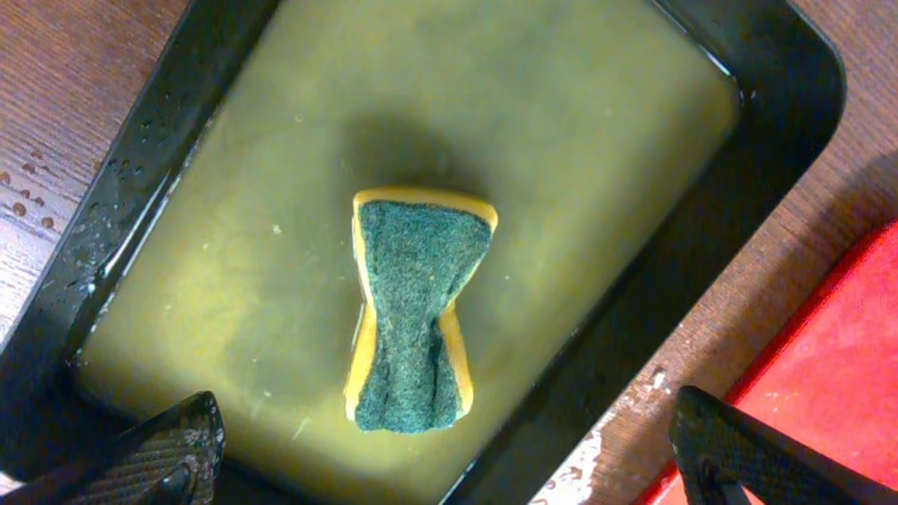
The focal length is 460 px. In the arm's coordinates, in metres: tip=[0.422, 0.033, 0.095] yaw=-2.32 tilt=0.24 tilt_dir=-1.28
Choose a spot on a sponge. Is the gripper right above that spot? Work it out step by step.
Sponge: pixel (423, 229)
Where the gripper would land: (422, 295)
Gap right in the picture ≈ 0.000 m
Gap up in the picture ≈ 0.025 m
Picture right, in the arm's axes = (cos(yaw), sin(yaw)) = (cos(-2.32), sin(-2.32)) = (-0.681, -0.732)
Picture up, in the arm's axes = (-sin(yaw), cos(yaw)) = (0.732, -0.681)
Move = gap right * picture right + gap up * picture up = 0.000 * (-0.681, -0.732) + 0.025 * (0.732, -0.681) = (0.018, -0.017) m
Goal = tip + move = (0.422, 0.033) + (0.018, -0.017) = (0.440, 0.016) m
Length of the move = sqrt(0.018^2 + (-0.017)^2) = 0.025 m
Lined up (within 0.02 m)? 0.025 >= 0.02, so no
